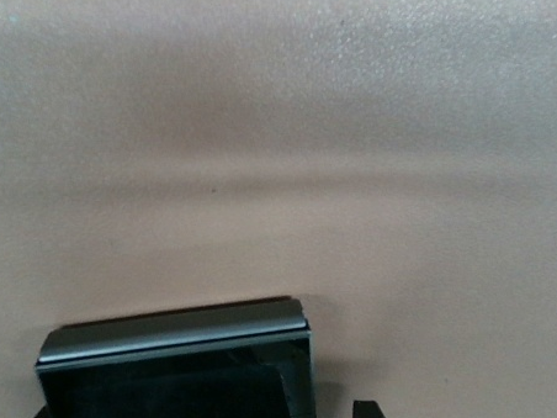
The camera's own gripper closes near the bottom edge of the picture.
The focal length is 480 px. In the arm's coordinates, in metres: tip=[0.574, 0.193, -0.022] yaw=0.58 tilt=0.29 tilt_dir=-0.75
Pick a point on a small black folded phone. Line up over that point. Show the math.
Small black folded phone: pixel (180, 417)
Spot straight below the gripper: (214, 411)
Gap right in the picture ≈ -0.009 m
Gap up in the picture ≈ 0.021 m
Picture right, in the arm's axes = (cos(yaw), sin(yaw)) = (cos(0.58), sin(0.58)) = (0.836, 0.548)
Picture up, in the arm's axes = (-sin(yaw), cos(yaw)) = (-0.548, 0.836)
Move = gap right · picture right + gap up · picture up = -0.009 · (0.836, 0.548) + 0.021 · (-0.548, 0.836) = (-0.019, 0.013) m
Target = tip + move = (0.574, 0.193) + (-0.019, 0.013) = (0.555, 0.206) m
Length of the move = √((-0.019)² + 0.013²) = 0.023 m
Lined up before moving (within 0.02 m)? 0.023 ≥ 0.02, so no
